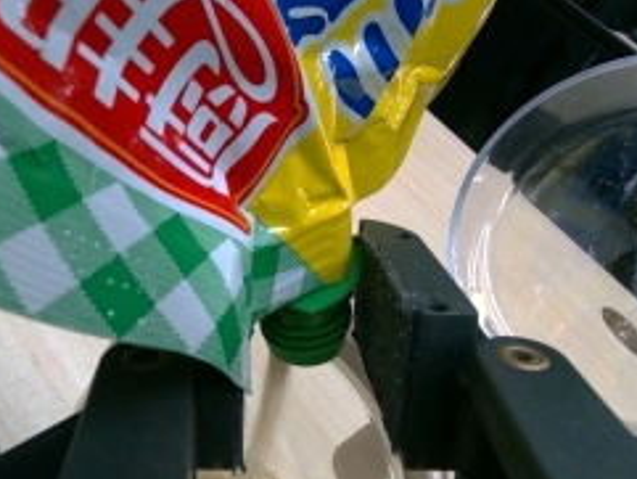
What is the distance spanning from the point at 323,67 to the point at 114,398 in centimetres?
5.1

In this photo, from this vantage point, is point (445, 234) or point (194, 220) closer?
point (194, 220)

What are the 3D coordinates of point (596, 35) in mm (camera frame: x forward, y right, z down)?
(1112, 506, -376)

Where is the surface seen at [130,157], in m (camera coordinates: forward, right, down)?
(0.057, -0.019, -0.008)

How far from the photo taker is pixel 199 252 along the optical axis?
6.5cm

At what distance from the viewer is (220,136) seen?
68 millimetres

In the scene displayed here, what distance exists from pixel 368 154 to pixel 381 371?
3.3cm

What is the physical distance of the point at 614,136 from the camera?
14.0cm

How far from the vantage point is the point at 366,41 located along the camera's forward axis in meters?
0.082

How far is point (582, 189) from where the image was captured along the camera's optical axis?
0.482 feet

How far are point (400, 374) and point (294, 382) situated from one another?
17.5 cm

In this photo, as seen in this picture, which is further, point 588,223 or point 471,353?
point 588,223

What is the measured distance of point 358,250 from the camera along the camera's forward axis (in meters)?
0.100

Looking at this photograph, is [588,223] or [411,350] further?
[588,223]

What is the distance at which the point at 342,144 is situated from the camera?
0.085 meters

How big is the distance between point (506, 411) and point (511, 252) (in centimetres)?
9.5

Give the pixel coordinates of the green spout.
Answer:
(307,324)

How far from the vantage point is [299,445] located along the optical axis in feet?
0.752
